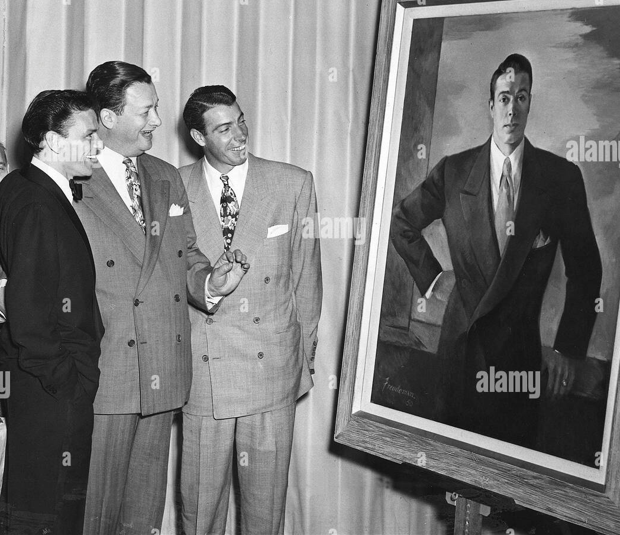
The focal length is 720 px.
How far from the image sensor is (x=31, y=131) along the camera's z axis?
2.06m

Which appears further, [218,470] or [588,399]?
[218,470]

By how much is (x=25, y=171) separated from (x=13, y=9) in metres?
0.91

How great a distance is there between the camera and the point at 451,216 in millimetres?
1921

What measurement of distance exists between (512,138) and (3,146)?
5.75ft

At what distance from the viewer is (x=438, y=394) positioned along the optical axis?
6.25 ft

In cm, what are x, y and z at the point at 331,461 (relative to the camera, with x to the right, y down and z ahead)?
(8, 77, 289)

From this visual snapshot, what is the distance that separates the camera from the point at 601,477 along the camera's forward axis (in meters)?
1.55

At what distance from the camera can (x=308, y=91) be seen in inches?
110

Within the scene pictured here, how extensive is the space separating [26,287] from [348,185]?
4.43 feet

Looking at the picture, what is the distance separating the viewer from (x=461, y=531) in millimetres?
1950

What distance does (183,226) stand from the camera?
2371 millimetres

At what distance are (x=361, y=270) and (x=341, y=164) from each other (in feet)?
2.74

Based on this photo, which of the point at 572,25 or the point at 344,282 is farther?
the point at 344,282

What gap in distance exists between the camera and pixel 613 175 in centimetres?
159

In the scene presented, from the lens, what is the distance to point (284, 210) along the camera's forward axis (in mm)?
2470

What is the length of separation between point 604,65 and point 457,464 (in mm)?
1019

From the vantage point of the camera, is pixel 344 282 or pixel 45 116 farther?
pixel 344 282

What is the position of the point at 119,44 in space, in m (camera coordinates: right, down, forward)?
(-0.70, -0.82, 2.68)

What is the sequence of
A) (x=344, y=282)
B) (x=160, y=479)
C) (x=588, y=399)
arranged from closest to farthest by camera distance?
(x=588, y=399), (x=160, y=479), (x=344, y=282)

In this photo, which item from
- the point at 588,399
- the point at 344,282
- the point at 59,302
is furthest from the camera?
the point at 344,282

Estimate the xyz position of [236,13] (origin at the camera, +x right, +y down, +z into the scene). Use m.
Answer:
(-0.28, -0.96, 2.73)

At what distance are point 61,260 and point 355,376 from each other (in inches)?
34.7
